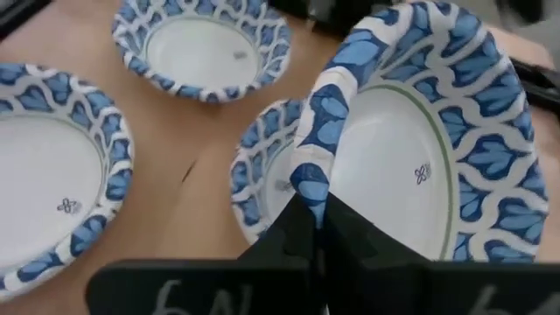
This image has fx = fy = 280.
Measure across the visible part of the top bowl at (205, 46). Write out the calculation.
True size ≈ 17.3 cm
Opposite edges: (120, 51), (289, 51)
Size in the image = 289 − 120 = 169 px
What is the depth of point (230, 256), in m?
0.240
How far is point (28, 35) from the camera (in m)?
0.306
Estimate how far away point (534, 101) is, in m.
0.455
